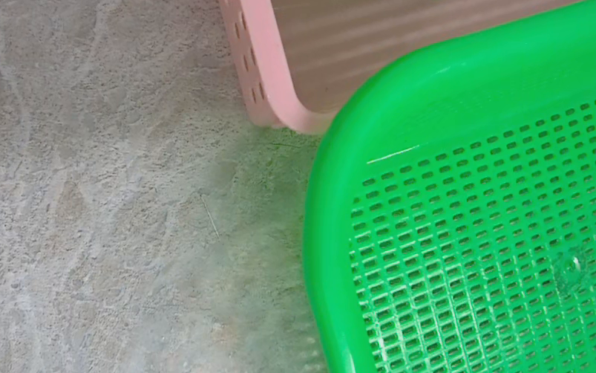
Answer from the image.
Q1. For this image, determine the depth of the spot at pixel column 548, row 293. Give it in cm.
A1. About 31 centimeters.

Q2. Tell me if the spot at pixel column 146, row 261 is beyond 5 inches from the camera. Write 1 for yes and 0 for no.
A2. 1

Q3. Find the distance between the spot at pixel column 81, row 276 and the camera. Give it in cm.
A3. 23 centimeters, roughly.

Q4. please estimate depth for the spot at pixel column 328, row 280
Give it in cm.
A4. Maybe 16 centimeters.

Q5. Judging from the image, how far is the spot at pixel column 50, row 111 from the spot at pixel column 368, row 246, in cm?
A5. About 17 centimeters, straight-line.

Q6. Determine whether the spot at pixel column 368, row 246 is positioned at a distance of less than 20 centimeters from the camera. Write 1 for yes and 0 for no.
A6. 0

